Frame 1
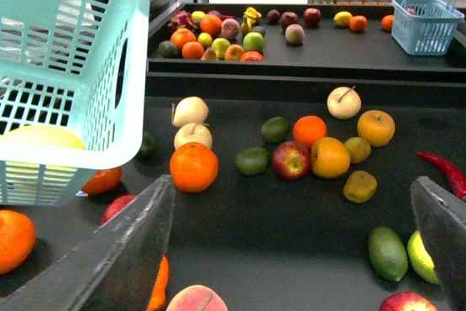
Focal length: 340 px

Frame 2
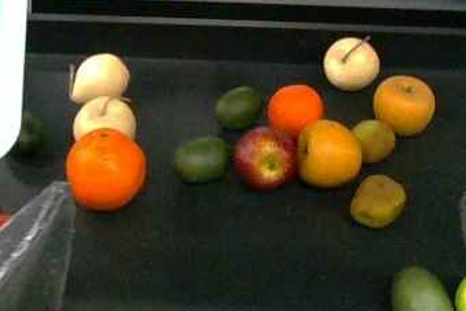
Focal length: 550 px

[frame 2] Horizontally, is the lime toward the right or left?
right
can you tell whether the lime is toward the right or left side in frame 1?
right
